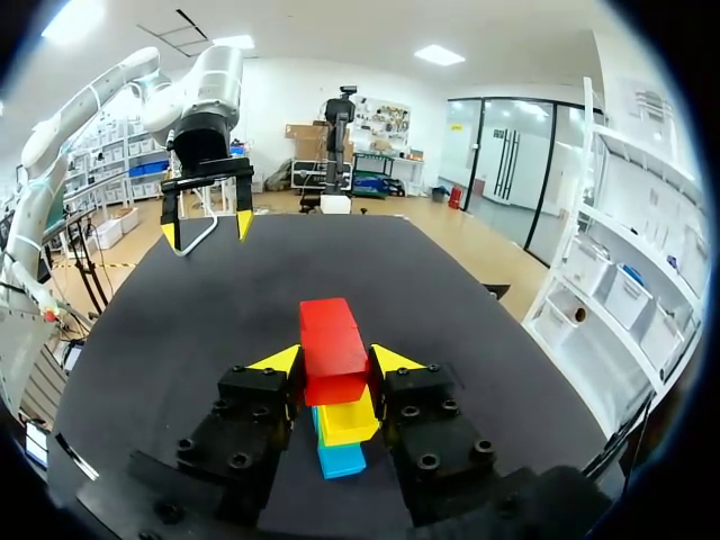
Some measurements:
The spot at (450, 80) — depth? 350.4 centimetres, roughly.
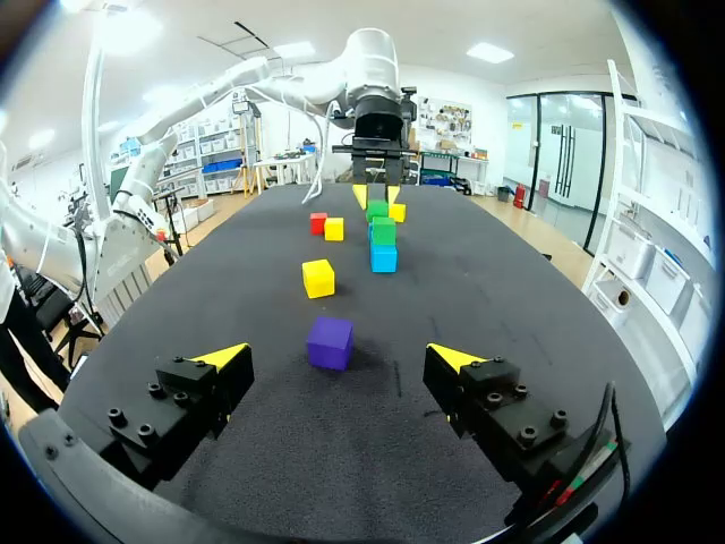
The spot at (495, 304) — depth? 24.4 centimetres, roughly.
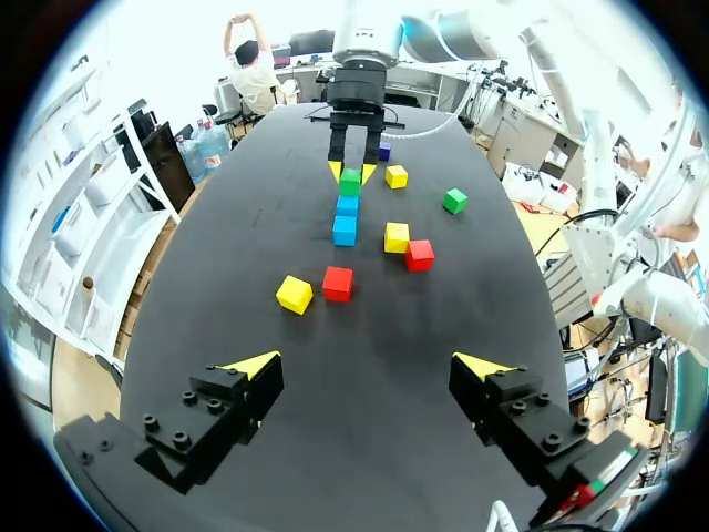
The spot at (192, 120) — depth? 141.2 centimetres, roughly.
